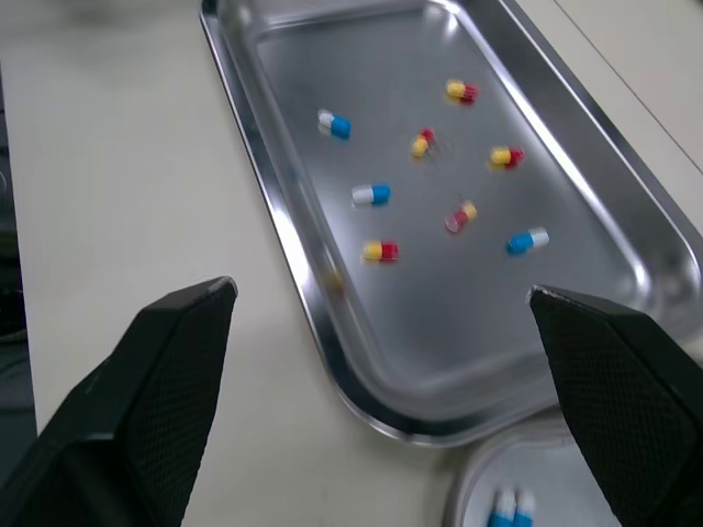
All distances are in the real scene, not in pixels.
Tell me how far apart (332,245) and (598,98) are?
0.23 metres

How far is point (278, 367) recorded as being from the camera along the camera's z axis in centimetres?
19.5

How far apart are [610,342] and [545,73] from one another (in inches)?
9.98

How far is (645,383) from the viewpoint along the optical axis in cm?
6.3

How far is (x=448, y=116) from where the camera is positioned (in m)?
0.28

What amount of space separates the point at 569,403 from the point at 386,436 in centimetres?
11.6

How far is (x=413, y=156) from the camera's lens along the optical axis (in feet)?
0.86

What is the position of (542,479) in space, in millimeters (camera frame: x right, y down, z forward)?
(82, 92, 185)

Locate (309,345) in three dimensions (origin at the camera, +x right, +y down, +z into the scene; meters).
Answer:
(-0.020, 0.037, 0.202)

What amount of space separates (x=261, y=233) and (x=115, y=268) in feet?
0.23

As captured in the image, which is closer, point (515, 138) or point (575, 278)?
point (575, 278)

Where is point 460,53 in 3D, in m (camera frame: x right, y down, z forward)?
(0.077, -0.151, 0.301)

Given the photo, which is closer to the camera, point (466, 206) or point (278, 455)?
point (278, 455)

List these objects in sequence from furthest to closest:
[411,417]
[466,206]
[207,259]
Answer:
[466,206] > [207,259] > [411,417]

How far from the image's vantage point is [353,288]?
8.71 inches

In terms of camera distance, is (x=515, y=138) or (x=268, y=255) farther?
(x=515, y=138)

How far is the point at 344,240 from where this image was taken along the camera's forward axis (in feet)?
0.76

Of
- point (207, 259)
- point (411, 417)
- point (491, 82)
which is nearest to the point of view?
point (411, 417)

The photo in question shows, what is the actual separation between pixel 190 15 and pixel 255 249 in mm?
176

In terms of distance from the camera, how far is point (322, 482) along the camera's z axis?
0.18m

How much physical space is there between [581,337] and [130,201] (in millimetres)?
217

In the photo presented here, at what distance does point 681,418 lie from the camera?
58 mm

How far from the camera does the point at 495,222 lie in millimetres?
249
